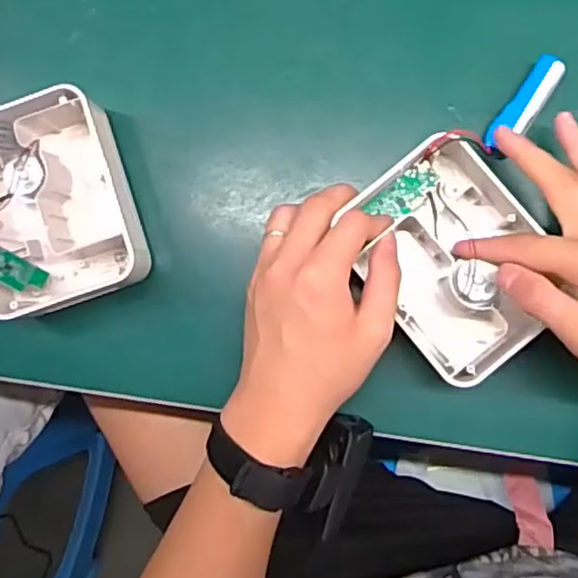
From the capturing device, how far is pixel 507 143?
1.246 ft

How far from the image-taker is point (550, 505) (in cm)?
66.2

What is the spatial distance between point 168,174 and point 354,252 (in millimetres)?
149

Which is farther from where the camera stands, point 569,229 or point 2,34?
point 2,34

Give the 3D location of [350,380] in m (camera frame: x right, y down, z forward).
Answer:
(0.034, 0.051, 0.369)

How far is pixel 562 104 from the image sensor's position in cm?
41.6

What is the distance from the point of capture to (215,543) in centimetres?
37.8

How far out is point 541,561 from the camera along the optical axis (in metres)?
0.476

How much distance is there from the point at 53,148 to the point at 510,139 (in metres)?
0.290

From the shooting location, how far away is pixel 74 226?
0.443 metres

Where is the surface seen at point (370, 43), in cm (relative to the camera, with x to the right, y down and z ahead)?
(5.4, -16.3, 43.4)

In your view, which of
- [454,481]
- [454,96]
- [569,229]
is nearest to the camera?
[569,229]

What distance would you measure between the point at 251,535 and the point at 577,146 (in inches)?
11.62

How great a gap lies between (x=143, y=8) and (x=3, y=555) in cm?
97.5

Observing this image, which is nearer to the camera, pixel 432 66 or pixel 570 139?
pixel 570 139

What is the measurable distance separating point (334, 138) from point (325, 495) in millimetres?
224

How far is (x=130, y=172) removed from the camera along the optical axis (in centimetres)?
44.2

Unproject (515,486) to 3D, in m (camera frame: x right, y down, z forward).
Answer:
(0.211, 0.184, 0.621)

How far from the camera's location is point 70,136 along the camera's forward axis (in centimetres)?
44.4

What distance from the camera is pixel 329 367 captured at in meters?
0.360

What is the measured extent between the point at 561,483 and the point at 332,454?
377 mm

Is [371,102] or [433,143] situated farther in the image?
[371,102]

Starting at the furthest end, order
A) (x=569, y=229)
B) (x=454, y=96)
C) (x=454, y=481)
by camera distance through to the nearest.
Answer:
(x=454, y=481), (x=454, y=96), (x=569, y=229)
